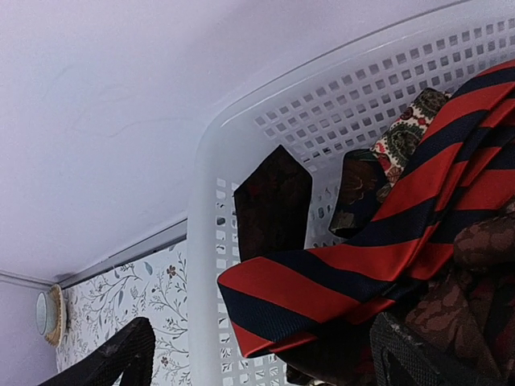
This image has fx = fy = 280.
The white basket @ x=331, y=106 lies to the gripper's right.
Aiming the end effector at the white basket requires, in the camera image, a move up.
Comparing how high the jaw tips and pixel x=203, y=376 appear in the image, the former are higher.
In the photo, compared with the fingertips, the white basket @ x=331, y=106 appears higher.
